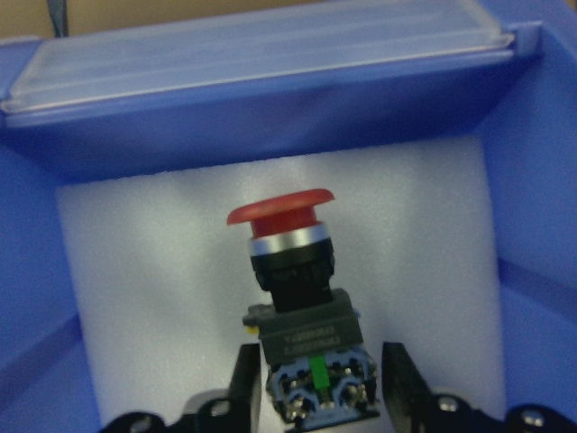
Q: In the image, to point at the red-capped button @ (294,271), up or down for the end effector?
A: up
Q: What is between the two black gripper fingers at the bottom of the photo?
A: The lower part of a push-button switch, with a green piece and metal screws, is between the fingers.
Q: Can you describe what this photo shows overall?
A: A push-button switch with a red mushroom-shaped cap lies in a blue bin with a pale lining. Two dark gripper fingers reach in from the bottom edge, on either side of the switch's lower end. A clear plastic strip runs along the bin's far edge.
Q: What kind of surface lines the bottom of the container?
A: The bottom is lined with a white, foam-like sheet.
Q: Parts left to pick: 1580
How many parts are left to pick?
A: There are 1580 parts left to pick.
